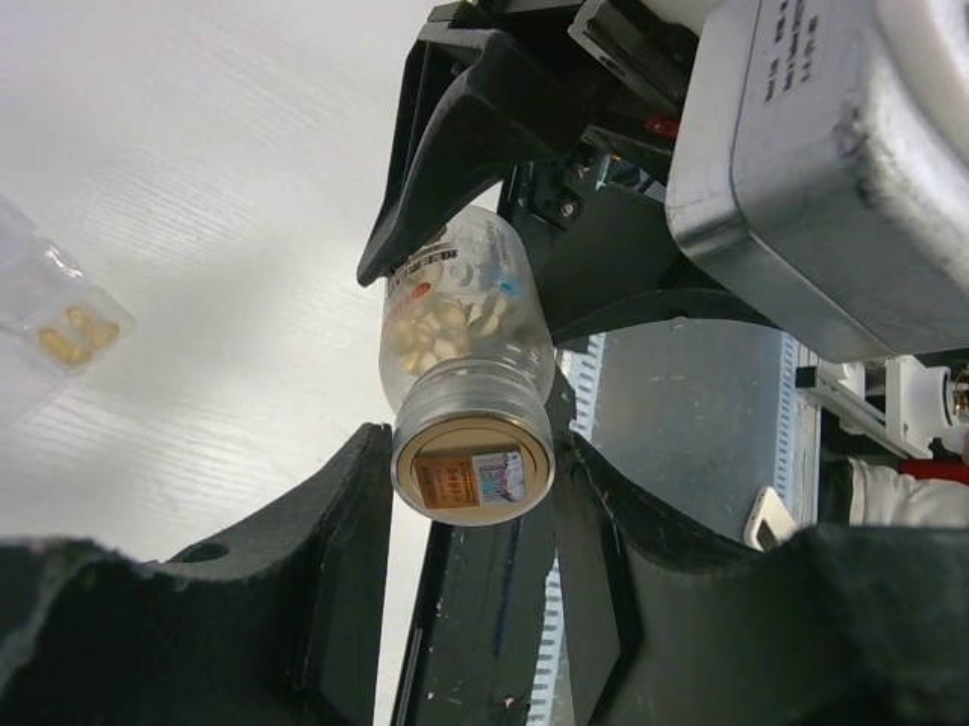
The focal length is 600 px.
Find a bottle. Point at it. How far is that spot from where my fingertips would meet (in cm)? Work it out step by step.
Where the fingertips would meet: at (472, 439), depth: about 14.9 cm
Bottle: at (465, 341), depth: about 15.6 cm
Forward = object depth - fingertip depth = 15.6 - 14.9 = 0.7 cm
Right of the fingertips: about -0.2 cm
Down from the fingertips: about -2.5 cm
Straight-line distance = sqrt(forward^2 + right^2 + down^2) = sqrt(0.7^2 + (-0.2)^2 + (-2.5)^2) = 2.6 cm
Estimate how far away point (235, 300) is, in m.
0.34
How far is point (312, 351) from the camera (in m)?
0.37
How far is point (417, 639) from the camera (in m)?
0.07
